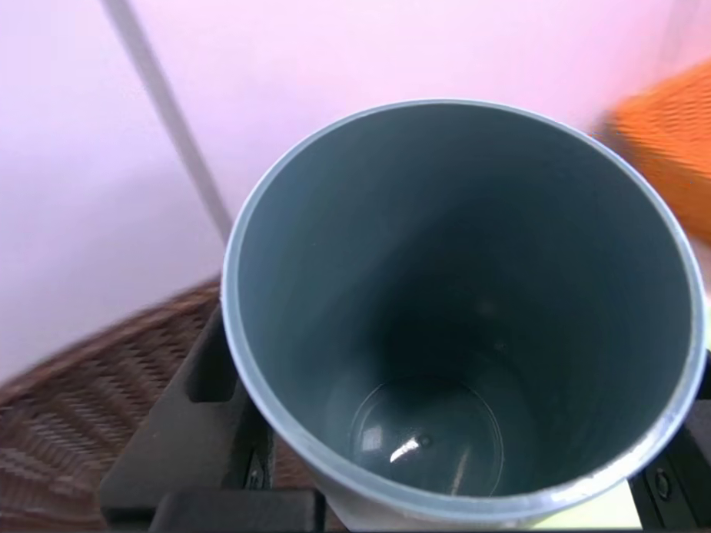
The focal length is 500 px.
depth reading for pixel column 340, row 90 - 0.295 meters
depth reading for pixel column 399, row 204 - 0.115 meters
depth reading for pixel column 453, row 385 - 0.163 meters
